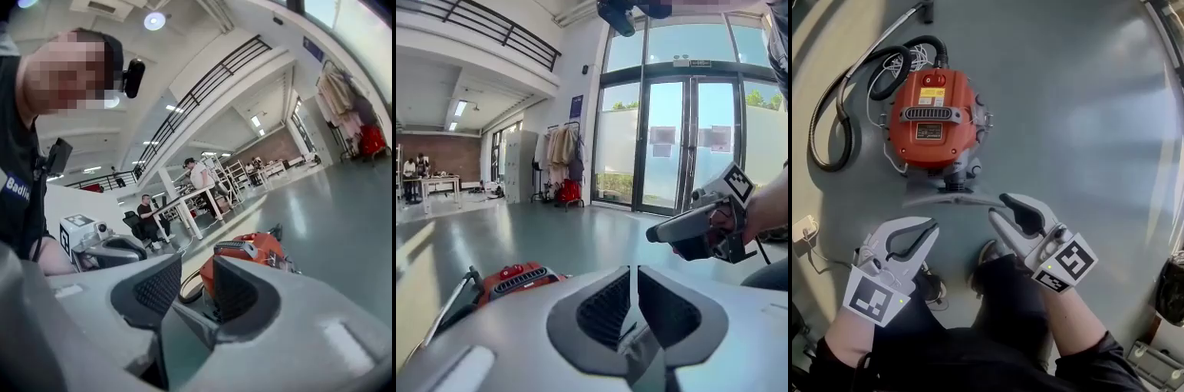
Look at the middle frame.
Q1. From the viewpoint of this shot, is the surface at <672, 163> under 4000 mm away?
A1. Yes.

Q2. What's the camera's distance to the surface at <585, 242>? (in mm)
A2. 1385 mm.

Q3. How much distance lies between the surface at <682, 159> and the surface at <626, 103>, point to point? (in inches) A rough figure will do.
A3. 58 in.

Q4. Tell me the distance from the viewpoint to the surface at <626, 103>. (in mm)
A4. 2372 mm.

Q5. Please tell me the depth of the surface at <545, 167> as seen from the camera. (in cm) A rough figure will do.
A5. 275 cm.

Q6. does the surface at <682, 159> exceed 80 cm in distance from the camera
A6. Yes.

